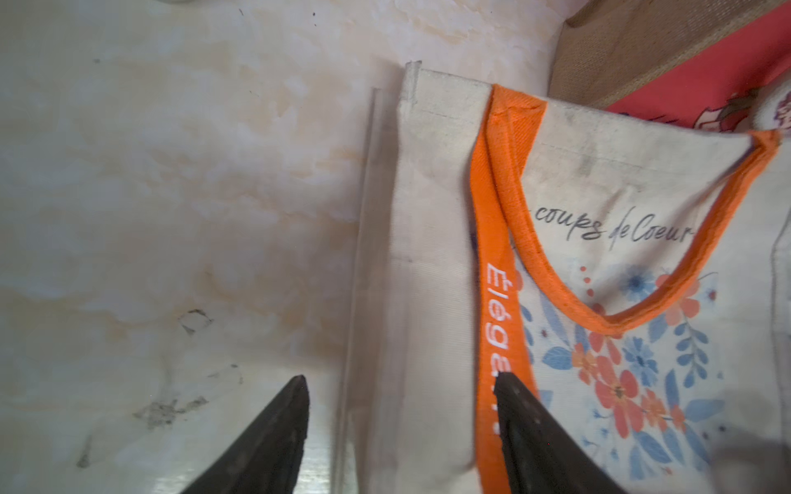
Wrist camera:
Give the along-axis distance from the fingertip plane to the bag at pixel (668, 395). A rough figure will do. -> Approx. 7 centimetres.
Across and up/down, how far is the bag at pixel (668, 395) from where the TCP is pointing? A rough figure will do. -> Right 20 centimetres and down 10 centimetres.
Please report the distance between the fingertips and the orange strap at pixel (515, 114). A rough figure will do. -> Approx. 17 centimetres.
